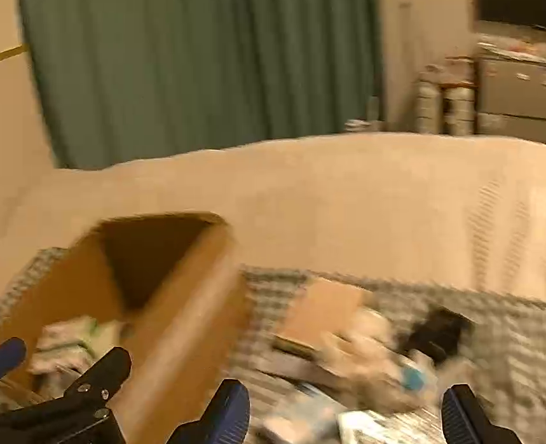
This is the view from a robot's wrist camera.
1. Estimate the real-world distance between the point at pixel <347, 203> and point <112, 408>. In centimeters, please. Format: JSON
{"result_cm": 45.1}
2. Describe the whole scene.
A blurry indoor view shows an open brown box with some items inside, next to a jumble of small objects on a checkered cloth. Behind them is a wide cream-coloured surface, with a green curtain in the background. Dark gripper parts show along the bottom edge.
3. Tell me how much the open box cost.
I can't tell what the box cost from a photo.
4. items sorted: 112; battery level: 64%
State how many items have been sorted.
112 items
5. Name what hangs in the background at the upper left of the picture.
It is a green curtain.
